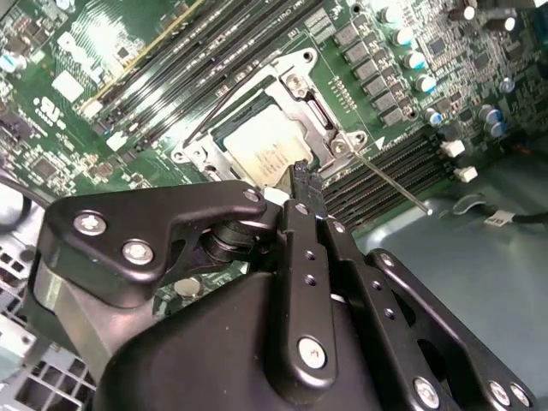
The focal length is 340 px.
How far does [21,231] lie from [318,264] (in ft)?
0.826

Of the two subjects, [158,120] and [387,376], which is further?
[158,120]

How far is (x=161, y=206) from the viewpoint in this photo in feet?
0.285

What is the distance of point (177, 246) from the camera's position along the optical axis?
3.73 inches

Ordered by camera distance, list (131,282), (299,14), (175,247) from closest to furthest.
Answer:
(131,282), (175,247), (299,14)

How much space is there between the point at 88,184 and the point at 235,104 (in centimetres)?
11.0

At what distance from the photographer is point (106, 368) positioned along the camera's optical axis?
0.054 meters

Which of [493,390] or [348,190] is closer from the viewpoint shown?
[493,390]

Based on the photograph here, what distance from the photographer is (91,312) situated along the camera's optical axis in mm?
65

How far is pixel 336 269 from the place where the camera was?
0.350ft

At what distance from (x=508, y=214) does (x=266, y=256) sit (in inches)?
5.67

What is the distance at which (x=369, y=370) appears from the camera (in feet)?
0.246

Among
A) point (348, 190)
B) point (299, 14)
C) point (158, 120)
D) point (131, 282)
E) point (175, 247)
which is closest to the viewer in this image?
point (131, 282)

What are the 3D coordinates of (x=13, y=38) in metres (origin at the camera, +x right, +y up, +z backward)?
(-0.134, 0.085, -0.173)

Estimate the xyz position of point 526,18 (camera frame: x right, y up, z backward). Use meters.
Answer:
(0.129, 0.094, -0.171)

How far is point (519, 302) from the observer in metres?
0.147

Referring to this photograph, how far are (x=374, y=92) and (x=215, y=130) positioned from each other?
3.58 inches

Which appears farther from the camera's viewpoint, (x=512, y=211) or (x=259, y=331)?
(x=512, y=211)

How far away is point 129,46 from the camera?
0.581 feet

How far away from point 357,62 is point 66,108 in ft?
0.542

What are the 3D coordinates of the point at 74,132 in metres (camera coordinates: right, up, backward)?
(-0.118, 0.042, -0.200)

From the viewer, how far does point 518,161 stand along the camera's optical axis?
0.198m

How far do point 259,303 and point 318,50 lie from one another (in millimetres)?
147
